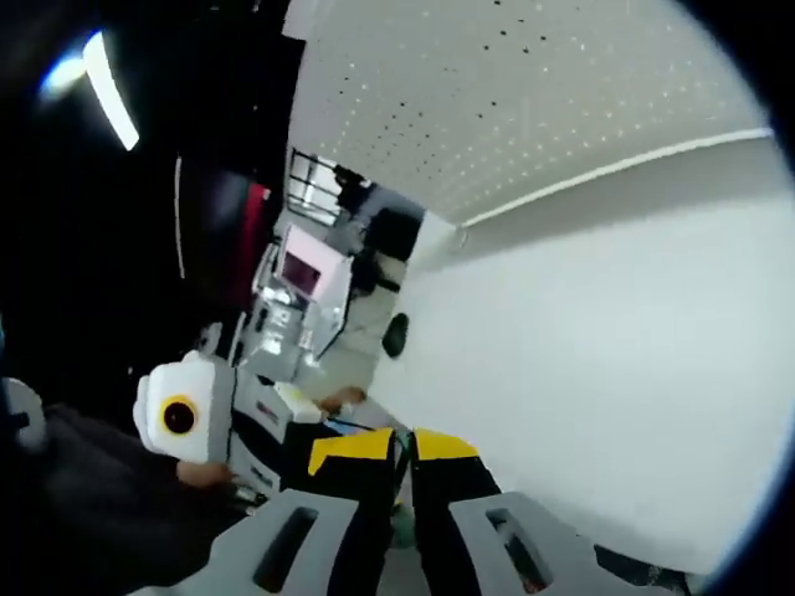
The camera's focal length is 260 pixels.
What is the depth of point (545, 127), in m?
0.21
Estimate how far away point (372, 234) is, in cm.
278.2
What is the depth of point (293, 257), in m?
0.88
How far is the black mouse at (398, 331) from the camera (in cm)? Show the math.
Real size ≈ 9.0 cm
Opposite edges: (387, 354), (406, 316)
Size in pixels = √((406 - 387)² + (354 - 316)²) = 42 px
Distance from the camera = focal length × real size / size in pixels = 260 × 9.0 / 42 = 55.7 cm
